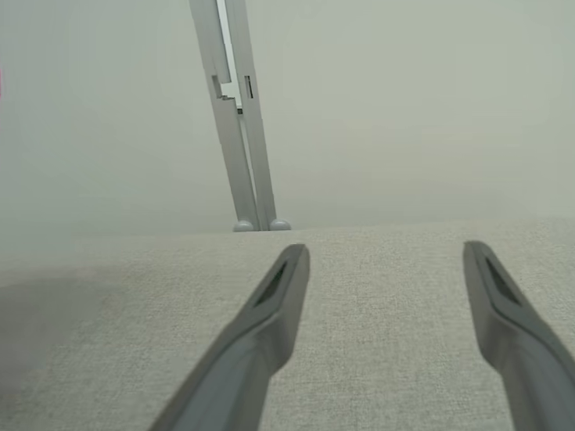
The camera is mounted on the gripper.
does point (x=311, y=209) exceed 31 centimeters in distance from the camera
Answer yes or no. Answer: Yes.
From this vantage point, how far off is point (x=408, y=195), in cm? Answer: Approximately 71.0 centimeters.
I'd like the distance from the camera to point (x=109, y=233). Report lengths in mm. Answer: I'd estimate 841 millimeters.
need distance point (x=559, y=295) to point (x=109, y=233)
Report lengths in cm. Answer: It comes to 79.5 centimeters.
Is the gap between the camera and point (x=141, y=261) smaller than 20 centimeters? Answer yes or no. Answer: No.
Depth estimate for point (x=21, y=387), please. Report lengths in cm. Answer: Depth: 27.6 centimeters.
